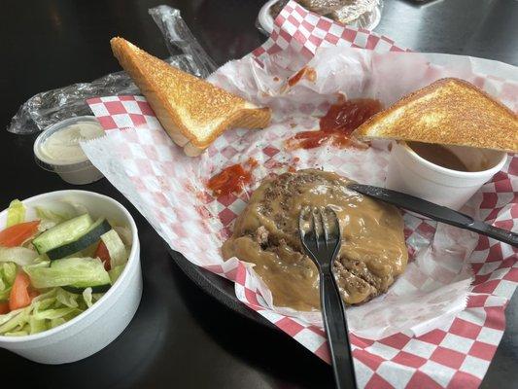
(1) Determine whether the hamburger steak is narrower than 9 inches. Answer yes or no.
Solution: yes
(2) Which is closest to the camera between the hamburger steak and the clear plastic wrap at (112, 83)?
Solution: the hamburger steak
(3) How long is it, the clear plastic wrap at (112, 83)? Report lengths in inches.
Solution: 7.1 inches
